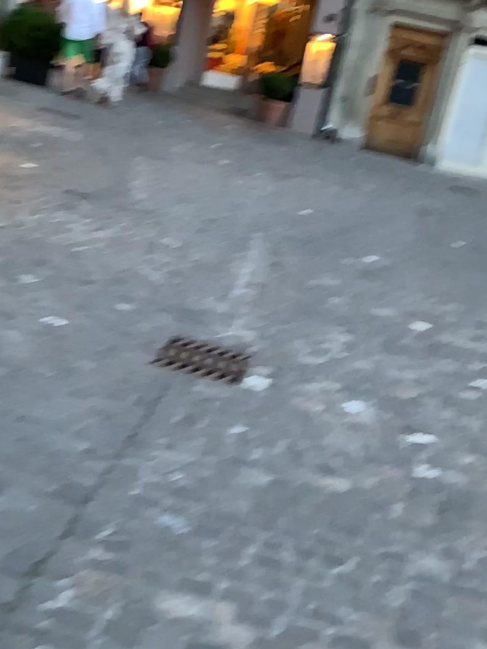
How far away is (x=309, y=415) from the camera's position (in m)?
3.73

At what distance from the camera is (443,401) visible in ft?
13.8

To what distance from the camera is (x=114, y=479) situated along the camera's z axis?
285 cm

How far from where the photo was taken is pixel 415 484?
3.27 metres

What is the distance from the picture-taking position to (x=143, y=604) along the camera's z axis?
89.6 inches

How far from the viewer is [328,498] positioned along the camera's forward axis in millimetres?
3029

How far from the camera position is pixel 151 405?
3.46 meters
